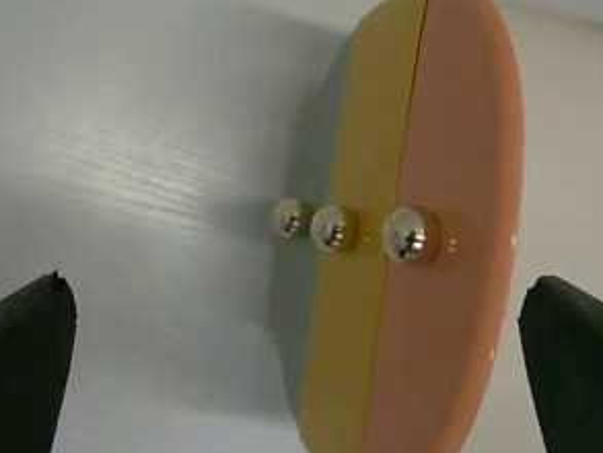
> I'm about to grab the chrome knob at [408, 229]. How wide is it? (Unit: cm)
2.0 centimeters
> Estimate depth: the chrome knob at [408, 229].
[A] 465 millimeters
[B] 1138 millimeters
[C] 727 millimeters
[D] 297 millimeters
D
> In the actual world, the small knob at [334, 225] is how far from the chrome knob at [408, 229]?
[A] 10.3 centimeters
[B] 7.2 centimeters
B
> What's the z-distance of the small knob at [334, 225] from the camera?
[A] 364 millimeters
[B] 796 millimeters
A
